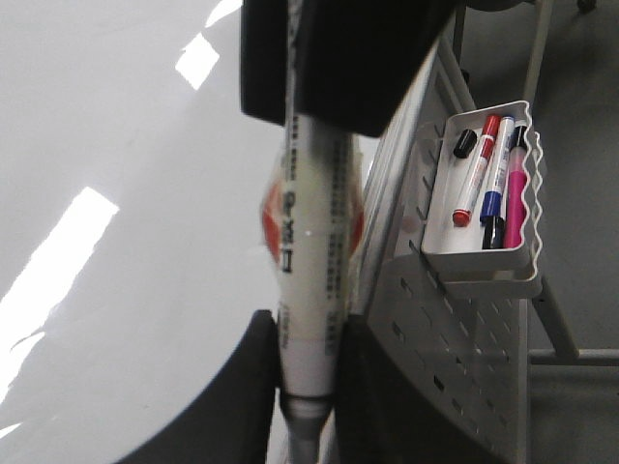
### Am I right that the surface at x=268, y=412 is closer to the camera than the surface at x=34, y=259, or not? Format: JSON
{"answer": true}

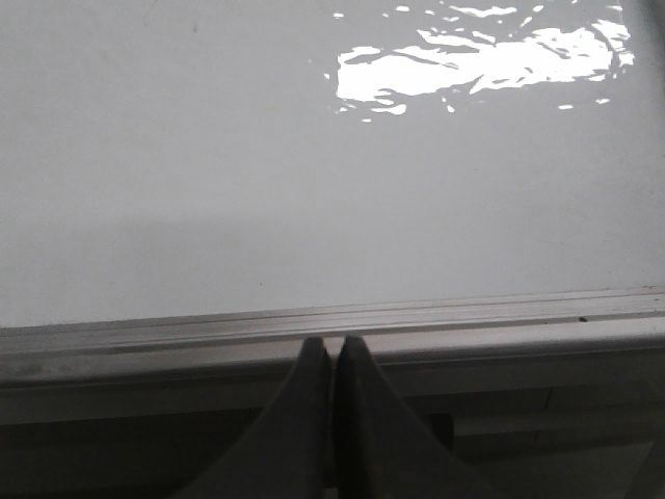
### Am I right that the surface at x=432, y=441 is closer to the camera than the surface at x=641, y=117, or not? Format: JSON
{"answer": true}

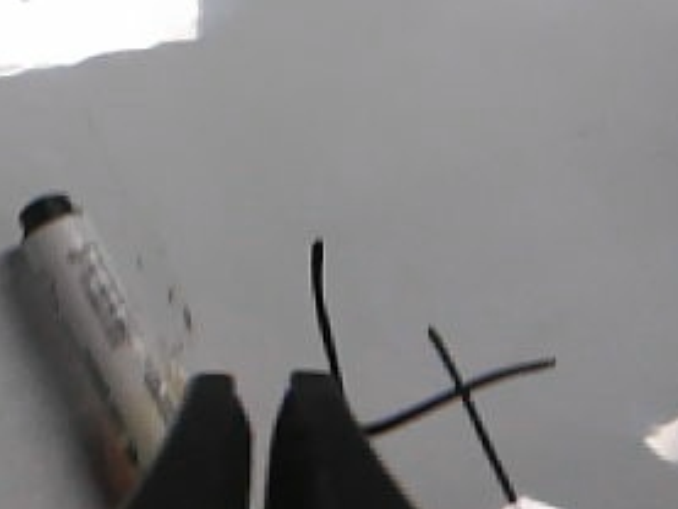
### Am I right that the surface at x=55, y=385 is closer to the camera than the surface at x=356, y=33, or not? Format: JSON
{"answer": true}

